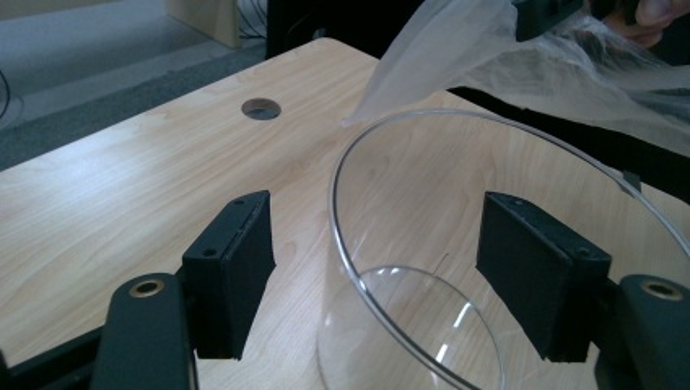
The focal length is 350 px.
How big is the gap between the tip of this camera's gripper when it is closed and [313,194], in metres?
0.25

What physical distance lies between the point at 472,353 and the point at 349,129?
0.29 meters

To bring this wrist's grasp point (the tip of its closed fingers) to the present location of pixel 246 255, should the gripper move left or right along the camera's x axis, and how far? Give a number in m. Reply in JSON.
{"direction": "left", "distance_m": 0.032}

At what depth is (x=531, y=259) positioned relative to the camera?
0.08m

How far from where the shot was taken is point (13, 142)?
1.19 metres

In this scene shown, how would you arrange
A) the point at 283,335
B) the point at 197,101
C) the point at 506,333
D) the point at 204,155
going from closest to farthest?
the point at 283,335, the point at 506,333, the point at 204,155, the point at 197,101

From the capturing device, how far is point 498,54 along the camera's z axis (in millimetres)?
206

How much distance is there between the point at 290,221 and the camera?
33.2cm

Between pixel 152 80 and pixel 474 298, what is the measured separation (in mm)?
1698

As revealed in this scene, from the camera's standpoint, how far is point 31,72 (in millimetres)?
1465

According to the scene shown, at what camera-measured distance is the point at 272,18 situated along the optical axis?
1.48m

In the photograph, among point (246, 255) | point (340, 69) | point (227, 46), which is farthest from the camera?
point (227, 46)

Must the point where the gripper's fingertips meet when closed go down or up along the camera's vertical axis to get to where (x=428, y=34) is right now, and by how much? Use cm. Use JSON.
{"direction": "up", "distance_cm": 9.6}

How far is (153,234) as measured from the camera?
29.8 centimetres

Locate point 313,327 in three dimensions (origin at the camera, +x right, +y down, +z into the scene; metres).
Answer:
(-0.024, 0.100, 0.266)

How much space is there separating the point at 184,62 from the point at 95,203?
1632mm

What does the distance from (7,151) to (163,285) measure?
5.071 feet

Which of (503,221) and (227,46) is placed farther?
(227,46)

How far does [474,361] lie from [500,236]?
0.710 feet

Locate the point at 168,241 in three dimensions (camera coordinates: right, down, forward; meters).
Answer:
(-0.149, 0.039, 0.296)

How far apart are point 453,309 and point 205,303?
0.862 feet

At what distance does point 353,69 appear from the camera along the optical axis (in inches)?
22.09

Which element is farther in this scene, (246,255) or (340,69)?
(340,69)

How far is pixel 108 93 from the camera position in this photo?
145.1cm

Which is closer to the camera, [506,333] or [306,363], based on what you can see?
[306,363]

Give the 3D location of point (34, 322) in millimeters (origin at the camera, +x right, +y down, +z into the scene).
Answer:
(-210, 86, 238)

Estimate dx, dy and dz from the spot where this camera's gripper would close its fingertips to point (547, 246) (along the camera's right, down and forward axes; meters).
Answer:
(0.033, 0.003, -0.040)
